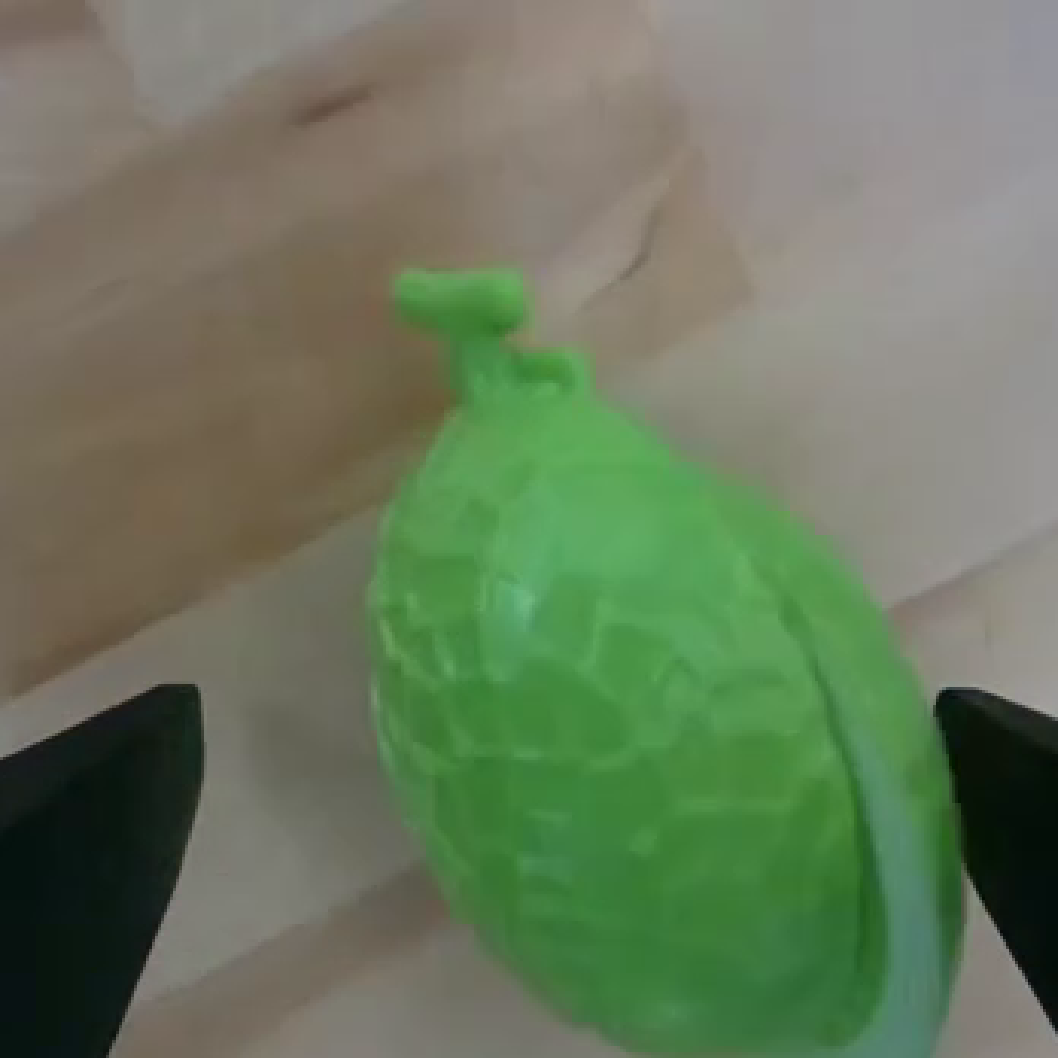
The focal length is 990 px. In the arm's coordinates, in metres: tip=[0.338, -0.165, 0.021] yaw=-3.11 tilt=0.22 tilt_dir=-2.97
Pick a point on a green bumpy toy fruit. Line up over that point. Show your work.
Green bumpy toy fruit: at (661, 743)
Spot straight below the gripper: (573, 730)
Gap right in the picture ~ 0.000 m
Gap up in the picture ~ 0.011 m
Picture right, in the arm's axes = (cos(yaw), sin(yaw)) = (cos(-3.11), sin(-3.11)) = (-1.000, -0.032)
Picture up, in the arm's axes = (-sin(yaw), cos(yaw)) = (0.032, -1.000)
Move = gap right * picture right + gap up * picture up = 0.000 * (-1.000, -0.032) + 0.011 * (0.032, -1.000) = (0.000, -0.011) m
New position = tip + move = (0.338, -0.165) + (0.000, -0.011) = (0.338, -0.176) m
Distance to move = sqrt(0.000**2 + (-0.011)**2) = 0.011 m
Lined up before moving (within 0.02 m)? 0.011 < 0.02, so yes
